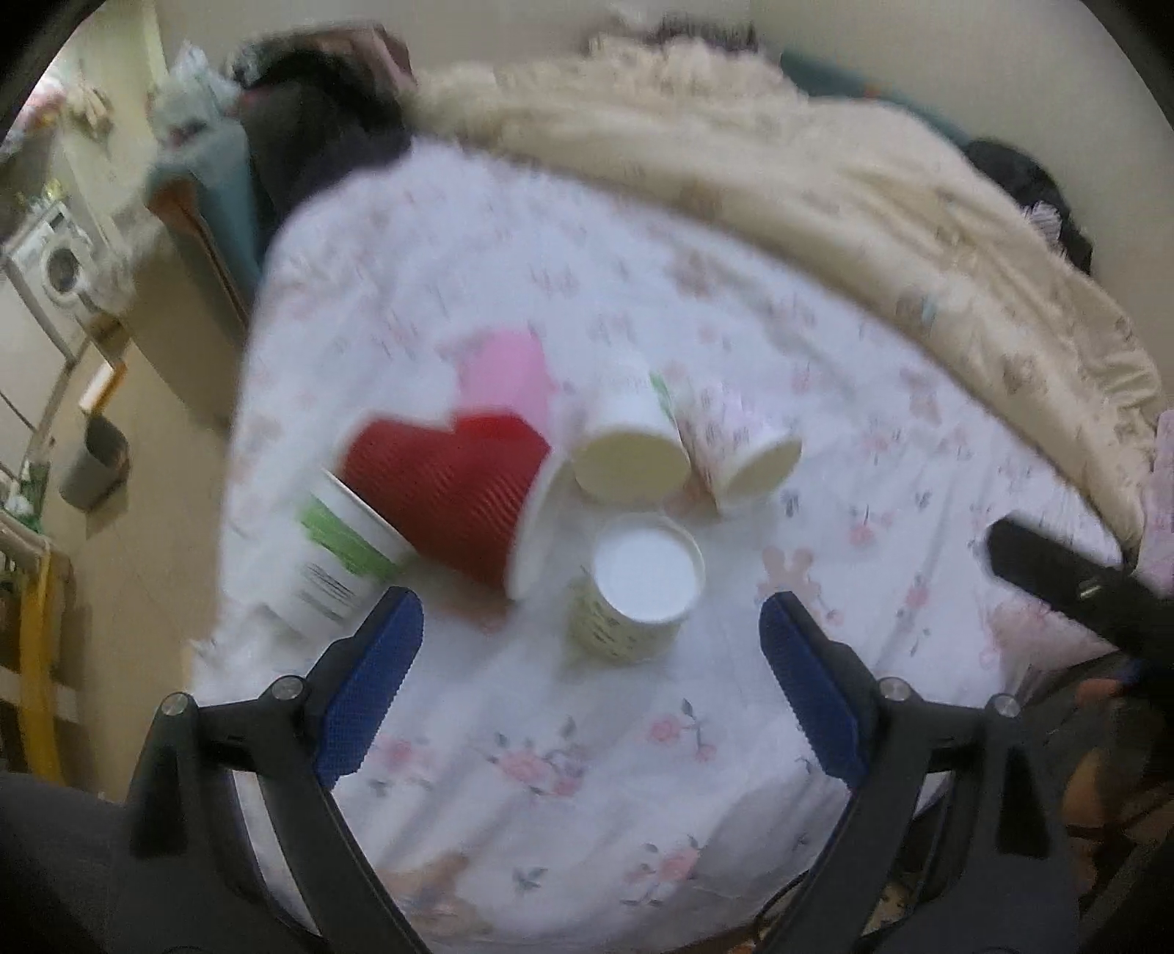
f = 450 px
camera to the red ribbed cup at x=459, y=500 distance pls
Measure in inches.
Its depth is about 8.4 inches.
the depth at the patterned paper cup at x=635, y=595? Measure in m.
The camera is 0.199 meters from the patterned paper cup at x=635, y=595.
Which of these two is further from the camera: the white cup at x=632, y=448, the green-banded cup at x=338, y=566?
Probably the white cup.
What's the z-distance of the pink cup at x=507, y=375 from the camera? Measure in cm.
Depth: 28.7 centimeters.
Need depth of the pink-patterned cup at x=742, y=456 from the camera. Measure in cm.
The depth is 25.3 centimeters.
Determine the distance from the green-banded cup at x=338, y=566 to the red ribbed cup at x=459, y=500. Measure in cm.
That's roughly 7.8 centimeters.
